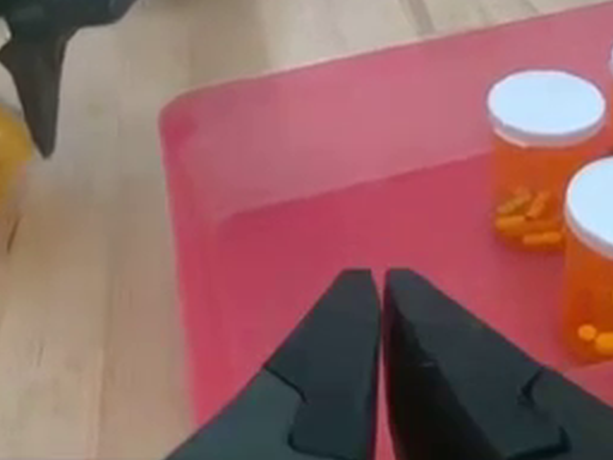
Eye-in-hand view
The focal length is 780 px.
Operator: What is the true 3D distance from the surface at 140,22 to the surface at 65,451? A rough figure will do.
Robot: 337 mm.
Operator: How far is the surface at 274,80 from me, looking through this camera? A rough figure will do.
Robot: 339 mm.
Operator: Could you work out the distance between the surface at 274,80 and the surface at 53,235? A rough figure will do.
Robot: 139 mm.
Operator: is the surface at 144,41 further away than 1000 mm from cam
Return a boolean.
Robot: False
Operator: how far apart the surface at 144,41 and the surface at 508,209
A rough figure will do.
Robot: 296 mm.
